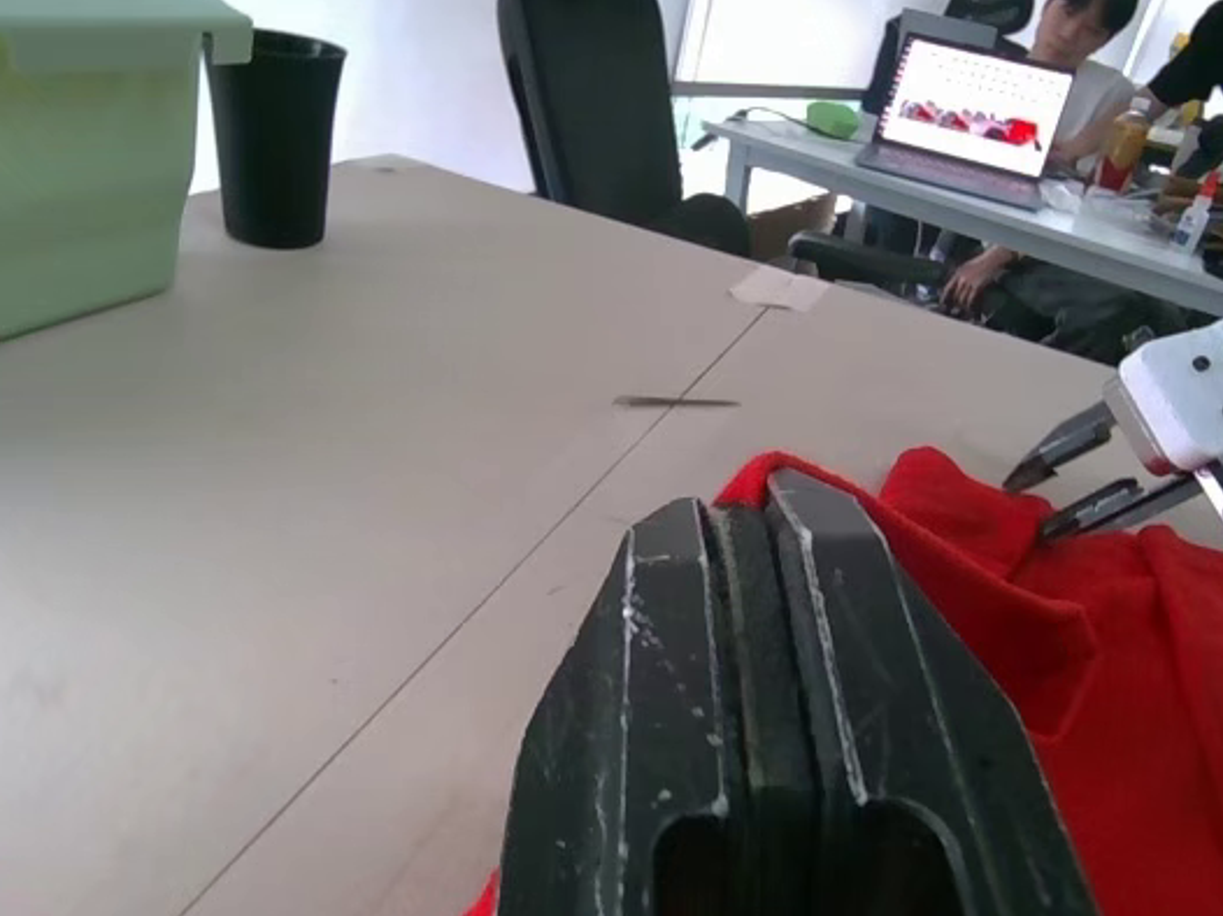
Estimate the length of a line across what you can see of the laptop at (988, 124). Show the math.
Actual size ~ 33.0 cm
Edges: (888, 99), (1052, 141)
Size in the image = sqrt((1052 - 888)**2 + (141 - 99)**2) = 169 px
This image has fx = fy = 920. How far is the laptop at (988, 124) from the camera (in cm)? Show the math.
Depth = focal length * actual size / size in the image = 920 * 33.0 / 169 = 179.6 cm
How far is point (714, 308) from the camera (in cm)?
61.4
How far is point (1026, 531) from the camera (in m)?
0.405
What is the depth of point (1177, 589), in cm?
37.5
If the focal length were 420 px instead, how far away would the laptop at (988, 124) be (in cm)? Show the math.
Depth = focal length * actual size / size in the image = 420 * 33.0 / 169 = 82.0 cm
